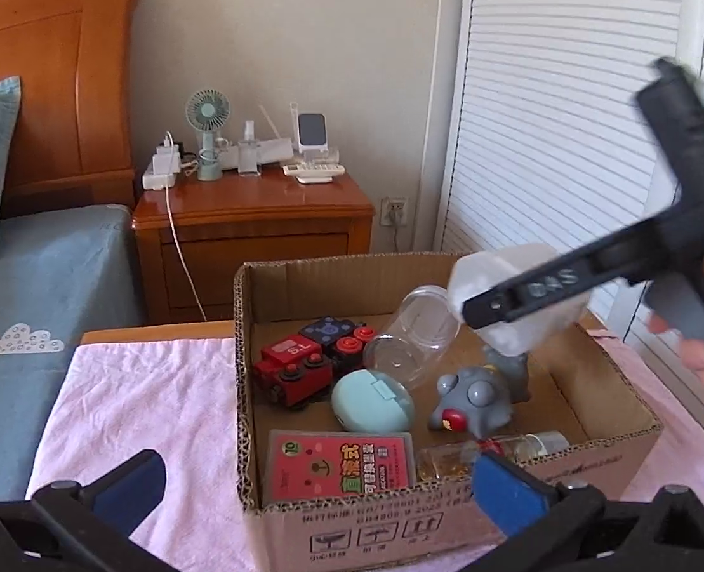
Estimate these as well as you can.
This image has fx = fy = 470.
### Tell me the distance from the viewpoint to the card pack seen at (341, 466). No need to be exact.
26 centimetres

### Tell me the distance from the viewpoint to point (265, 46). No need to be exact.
108 centimetres

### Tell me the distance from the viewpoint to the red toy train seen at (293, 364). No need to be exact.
32 centimetres

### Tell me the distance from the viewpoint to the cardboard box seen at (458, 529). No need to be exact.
23 centimetres

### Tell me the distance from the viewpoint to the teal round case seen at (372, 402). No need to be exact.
30 centimetres

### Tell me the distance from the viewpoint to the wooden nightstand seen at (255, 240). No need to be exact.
90 centimetres

